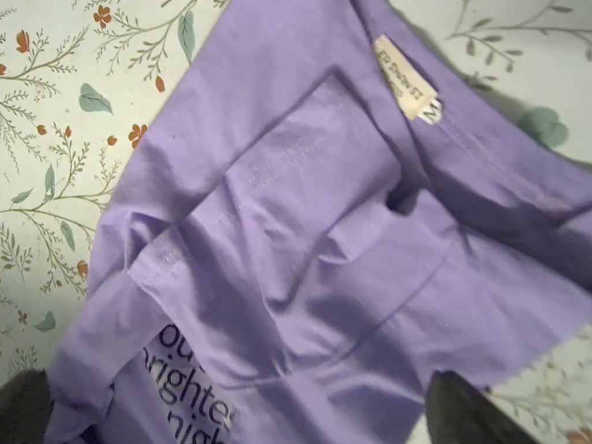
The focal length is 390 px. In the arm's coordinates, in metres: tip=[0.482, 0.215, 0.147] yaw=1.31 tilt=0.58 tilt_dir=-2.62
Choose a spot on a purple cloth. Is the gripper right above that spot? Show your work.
Purple cloth: pixel (353, 248)
Going straight down, the gripper lands at: (337, 251)
Offset right in the picture ≈ 0.009 m
Offset up in the picture ≈ 0.002 m
Picture right, in the arm's axes = (cos(yaw), sin(yaw)) = (cos(1.31), sin(1.31)) = (0.258, 0.966)
Picture up, in the arm's axes = (-sin(yaw), cos(yaw)) = (-0.966, 0.258)
Move = offset right × picture right + offset up × picture up = 0.009 × (0.258, 0.966) + 0.002 × (-0.966, 0.258) = (0.000, 0.009) m
Goal = tip + move = (0.482, 0.215) + (0.000, 0.009) = (0.482, 0.224) m
Distance to move = √(0.000² + 0.009²) = 0.009 m
Lined up (within 0.02 m)? 0.009 < 0.02, so yes
